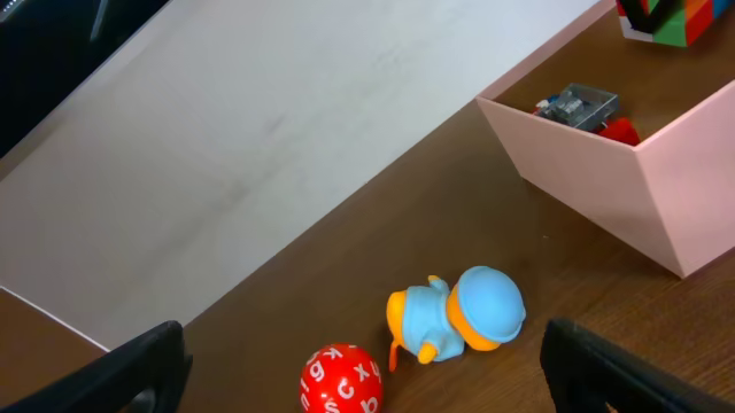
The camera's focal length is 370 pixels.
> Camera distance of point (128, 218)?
Approximately 0.598 m.
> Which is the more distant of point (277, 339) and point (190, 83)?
The farther one is point (190, 83).
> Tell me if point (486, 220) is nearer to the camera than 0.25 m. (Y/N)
N
